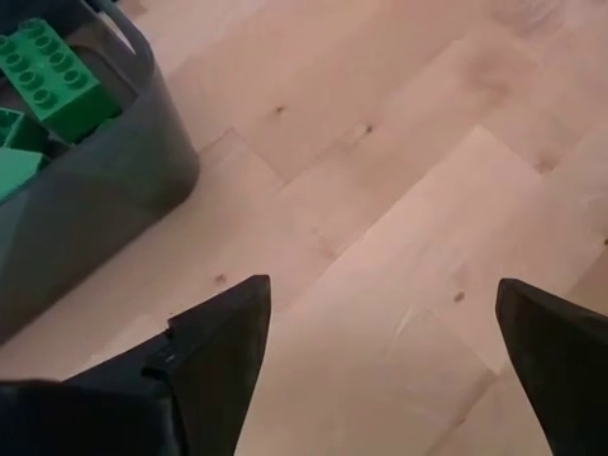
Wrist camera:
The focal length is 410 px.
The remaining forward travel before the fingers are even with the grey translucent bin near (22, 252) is 43 millimetres.
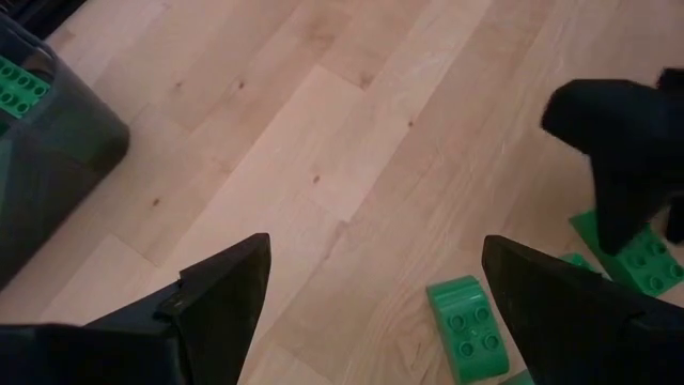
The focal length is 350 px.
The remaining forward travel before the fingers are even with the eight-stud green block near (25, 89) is 163 millimetres.
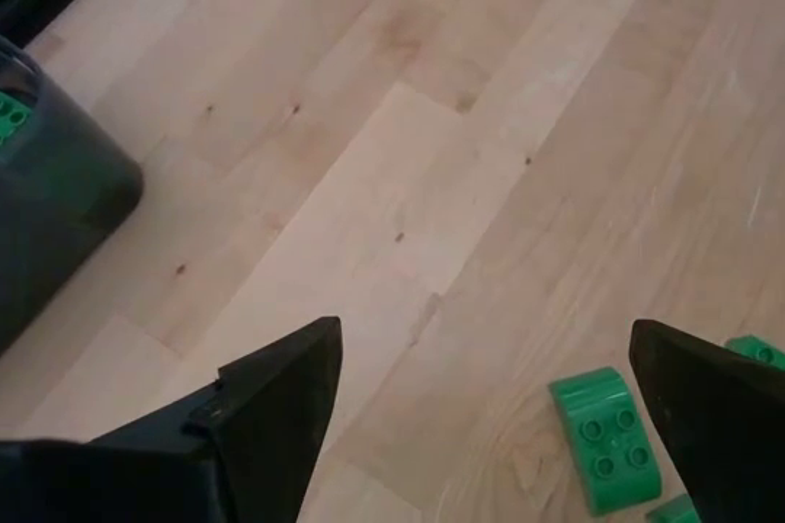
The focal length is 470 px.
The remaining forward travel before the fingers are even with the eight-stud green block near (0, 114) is 161 millimetres.
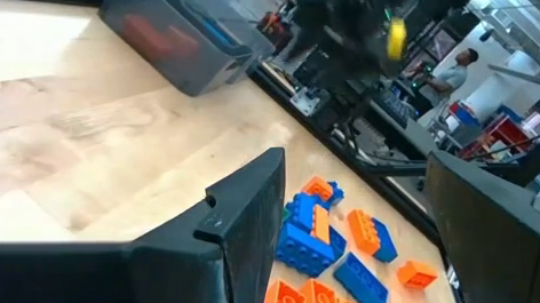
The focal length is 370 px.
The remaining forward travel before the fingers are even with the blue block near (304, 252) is 210 millimetres.
